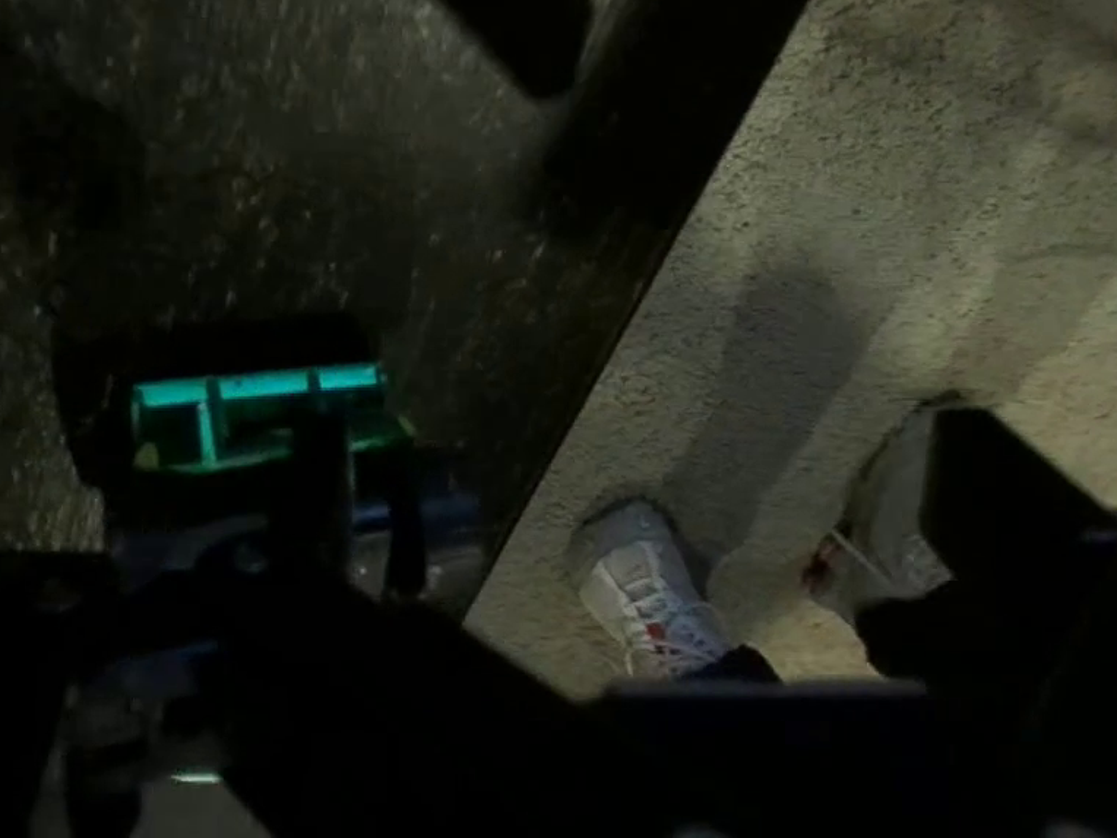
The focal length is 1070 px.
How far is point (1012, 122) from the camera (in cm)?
82.6
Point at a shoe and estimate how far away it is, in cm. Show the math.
Pixel: (632, 579)
Opposite edges: (596, 619), (688, 573)
Apparent span = √((688 - 596)² + (619 - 573)²) = 103 px
True span ≈ 9.2 cm
Distance = focal length × true span / apparent span = 1070 × 9.2 / 103 = 95.6 cm
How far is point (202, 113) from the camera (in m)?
0.175
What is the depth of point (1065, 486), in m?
0.130
